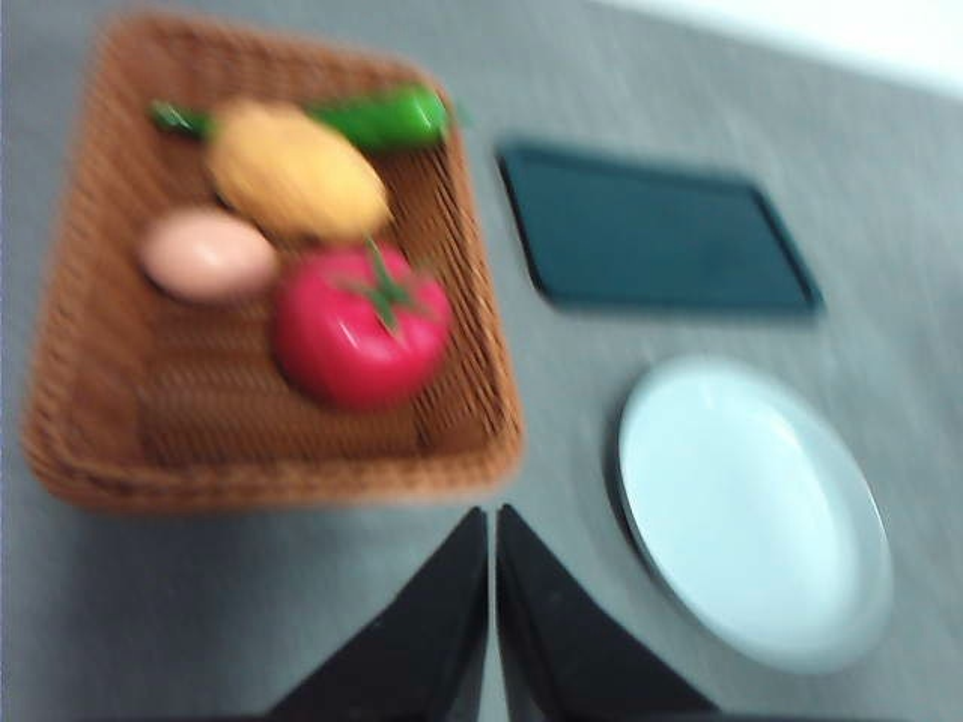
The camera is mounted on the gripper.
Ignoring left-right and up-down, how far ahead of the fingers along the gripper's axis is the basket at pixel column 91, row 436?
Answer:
Roughly 134 millimetres.
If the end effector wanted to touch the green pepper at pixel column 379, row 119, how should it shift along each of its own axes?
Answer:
Left 67 millimetres, then up 64 millimetres, then forward 316 millimetres.
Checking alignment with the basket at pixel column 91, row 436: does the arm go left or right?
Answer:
Left.
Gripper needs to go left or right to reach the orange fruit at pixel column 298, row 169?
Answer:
Left.
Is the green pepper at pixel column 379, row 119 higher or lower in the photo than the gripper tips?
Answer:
Higher.
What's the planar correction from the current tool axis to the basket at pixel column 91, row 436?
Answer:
Left 157 millimetres, then down 50 millimetres.
